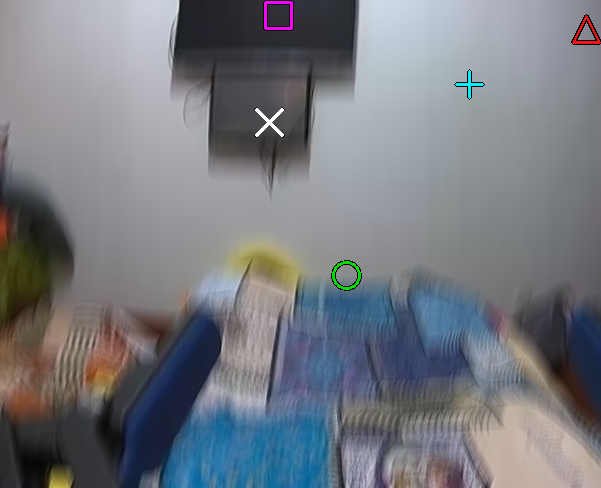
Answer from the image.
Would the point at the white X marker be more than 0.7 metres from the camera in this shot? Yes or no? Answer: Yes.
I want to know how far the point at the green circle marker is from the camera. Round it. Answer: About 1.8 metres.
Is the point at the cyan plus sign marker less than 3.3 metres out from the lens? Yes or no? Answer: Yes.
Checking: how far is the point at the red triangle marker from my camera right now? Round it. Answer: About 1.5 metres.
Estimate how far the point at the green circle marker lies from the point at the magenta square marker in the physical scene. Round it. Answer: About 1.1 metres.
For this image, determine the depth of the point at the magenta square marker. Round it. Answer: About 1.5 metres.
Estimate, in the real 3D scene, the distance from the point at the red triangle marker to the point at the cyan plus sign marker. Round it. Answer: About 0.8 metres.
